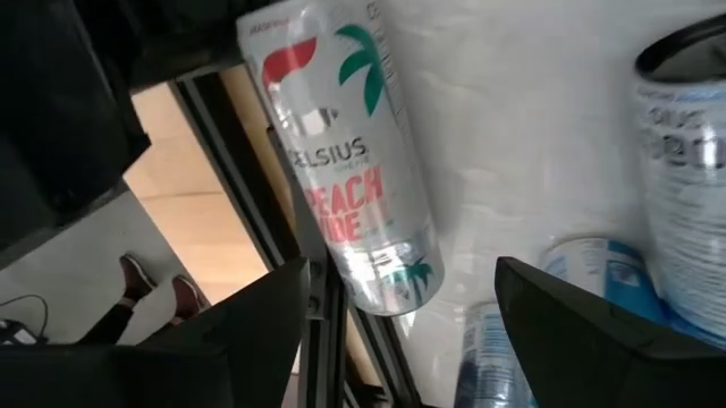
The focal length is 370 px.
[INFO] fingertips to the can seen at x=313, y=45 along approach axis (centimeters): 4.6
[INFO] lateral gap to the can seen at x=313, y=45 (centimeters; use signs: + is left): +2.9
[INFO] up/down move to align with the can seen at x=313, y=45 (tool frame) (centimeters; count down as positive): -6.5
